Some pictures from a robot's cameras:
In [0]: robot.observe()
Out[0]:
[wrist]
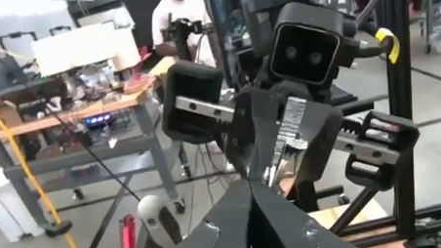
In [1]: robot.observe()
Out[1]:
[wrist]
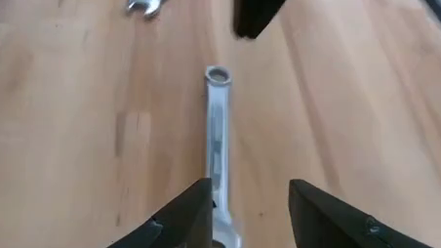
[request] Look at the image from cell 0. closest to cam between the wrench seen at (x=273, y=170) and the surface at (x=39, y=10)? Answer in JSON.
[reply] {"answer": "wrench seen at (x=273, y=170)"}
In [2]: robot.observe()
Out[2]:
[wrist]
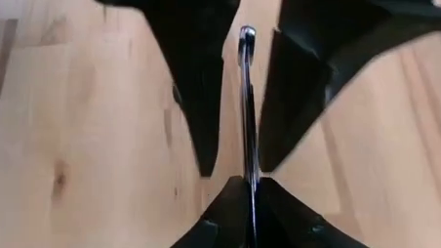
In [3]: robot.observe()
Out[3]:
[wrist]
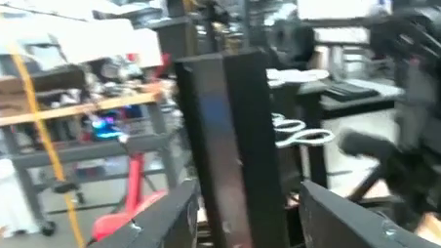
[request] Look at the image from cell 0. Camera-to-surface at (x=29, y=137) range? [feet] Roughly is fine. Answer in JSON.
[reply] {"answer_ft": 9}
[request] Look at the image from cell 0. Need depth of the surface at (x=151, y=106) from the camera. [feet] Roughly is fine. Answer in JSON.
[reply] {"answer_ft": 8}
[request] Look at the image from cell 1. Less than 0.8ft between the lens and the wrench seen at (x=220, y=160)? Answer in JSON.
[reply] {"answer": true}
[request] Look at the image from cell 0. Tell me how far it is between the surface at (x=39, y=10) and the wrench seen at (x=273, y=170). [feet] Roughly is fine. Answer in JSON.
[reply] {"answer_ft": 20}
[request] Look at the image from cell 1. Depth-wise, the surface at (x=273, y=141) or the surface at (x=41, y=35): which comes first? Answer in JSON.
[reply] {"answer": "surface at (x=273, y=141)"}
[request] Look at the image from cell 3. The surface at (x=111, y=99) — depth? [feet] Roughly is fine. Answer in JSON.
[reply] {"answer_ft": 8}
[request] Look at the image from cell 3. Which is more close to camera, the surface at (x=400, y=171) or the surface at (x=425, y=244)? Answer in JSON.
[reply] {"answer": "surface at (x=425, y=244)"}
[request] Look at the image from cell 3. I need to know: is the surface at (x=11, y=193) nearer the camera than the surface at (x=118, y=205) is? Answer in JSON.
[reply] {"answer": true}
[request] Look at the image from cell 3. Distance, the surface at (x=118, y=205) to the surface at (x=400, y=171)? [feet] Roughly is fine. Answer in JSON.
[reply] {"answer_ft": 10}
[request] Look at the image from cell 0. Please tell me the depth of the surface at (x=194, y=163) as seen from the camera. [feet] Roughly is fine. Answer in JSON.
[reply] {"answer_ft": 11}
